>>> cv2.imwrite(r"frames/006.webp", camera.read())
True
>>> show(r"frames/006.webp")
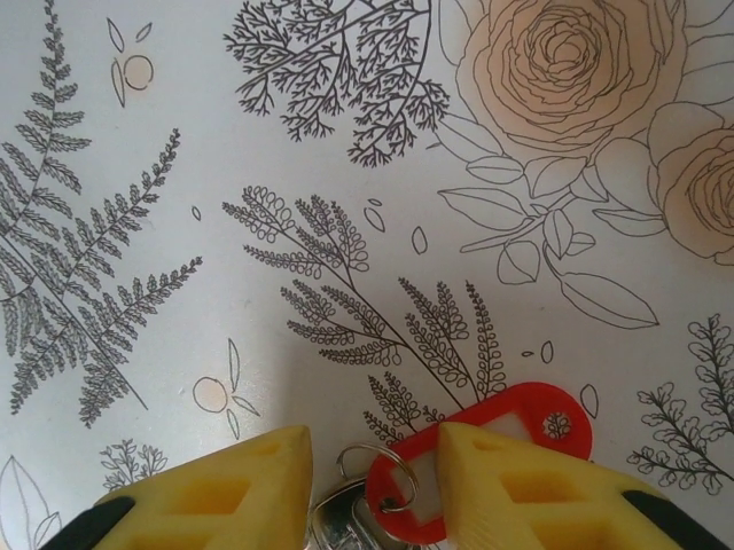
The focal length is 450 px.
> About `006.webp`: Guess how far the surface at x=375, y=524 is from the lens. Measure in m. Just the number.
0.098
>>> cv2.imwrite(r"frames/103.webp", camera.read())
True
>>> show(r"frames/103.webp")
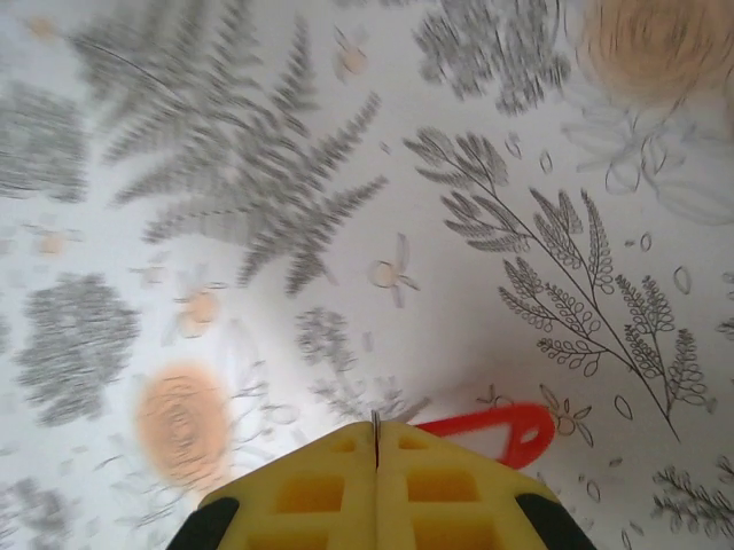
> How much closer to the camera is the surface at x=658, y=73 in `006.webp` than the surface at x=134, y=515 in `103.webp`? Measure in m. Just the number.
0.075
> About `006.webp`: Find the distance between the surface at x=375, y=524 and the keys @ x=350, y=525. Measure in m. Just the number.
0.006
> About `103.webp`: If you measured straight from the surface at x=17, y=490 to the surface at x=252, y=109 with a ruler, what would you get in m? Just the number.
0.177
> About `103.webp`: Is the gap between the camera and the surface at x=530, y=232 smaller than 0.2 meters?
Yes
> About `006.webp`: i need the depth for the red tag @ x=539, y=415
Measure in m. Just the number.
0.092
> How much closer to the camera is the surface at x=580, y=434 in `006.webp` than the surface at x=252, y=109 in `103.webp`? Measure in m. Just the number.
0.070
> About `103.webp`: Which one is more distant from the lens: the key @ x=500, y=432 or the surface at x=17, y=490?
surface at x=17, y=490
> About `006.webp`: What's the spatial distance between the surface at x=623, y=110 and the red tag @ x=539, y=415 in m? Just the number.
0.063
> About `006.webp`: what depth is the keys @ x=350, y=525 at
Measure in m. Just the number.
0.099
